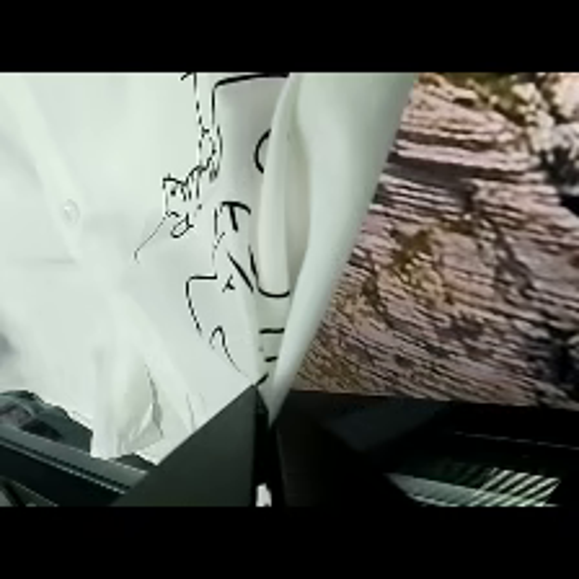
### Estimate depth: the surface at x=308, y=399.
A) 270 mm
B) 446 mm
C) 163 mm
A

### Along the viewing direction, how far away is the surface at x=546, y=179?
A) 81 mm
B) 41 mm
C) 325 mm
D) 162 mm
D

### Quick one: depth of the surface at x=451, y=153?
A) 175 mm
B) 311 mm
A

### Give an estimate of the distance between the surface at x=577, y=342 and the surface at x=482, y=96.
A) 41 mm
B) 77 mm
B

